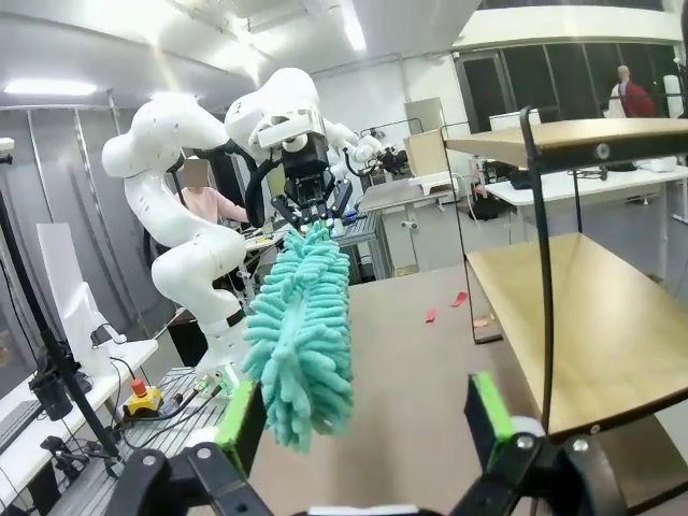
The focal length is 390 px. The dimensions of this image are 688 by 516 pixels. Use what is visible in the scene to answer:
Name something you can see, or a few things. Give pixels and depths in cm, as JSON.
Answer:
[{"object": "duster", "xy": [302, 334], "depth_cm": 22.6}]

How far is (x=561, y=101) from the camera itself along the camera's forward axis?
5555mm

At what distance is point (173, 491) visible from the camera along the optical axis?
8.5 cm

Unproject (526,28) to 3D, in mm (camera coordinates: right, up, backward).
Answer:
(2636, 3507, -4421)

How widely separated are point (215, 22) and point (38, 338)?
3.112 m

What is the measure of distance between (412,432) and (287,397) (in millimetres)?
336

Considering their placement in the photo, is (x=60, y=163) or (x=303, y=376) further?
(x=60, y=163)

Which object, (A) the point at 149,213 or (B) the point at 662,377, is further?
(A) the point at 149,213

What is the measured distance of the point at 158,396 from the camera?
92.1cm

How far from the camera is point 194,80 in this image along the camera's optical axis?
374.7 cm

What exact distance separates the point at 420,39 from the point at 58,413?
517.2cm

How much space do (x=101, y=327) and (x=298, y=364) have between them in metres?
1.141

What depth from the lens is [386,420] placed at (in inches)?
20.18

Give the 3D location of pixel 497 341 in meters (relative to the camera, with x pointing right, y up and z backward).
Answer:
(0.262, -0.124, -0.625)

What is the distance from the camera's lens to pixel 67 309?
836mm

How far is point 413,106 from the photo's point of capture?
5.348 metres

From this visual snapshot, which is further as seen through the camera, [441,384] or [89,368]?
[89,368]

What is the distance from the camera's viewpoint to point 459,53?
5.111m
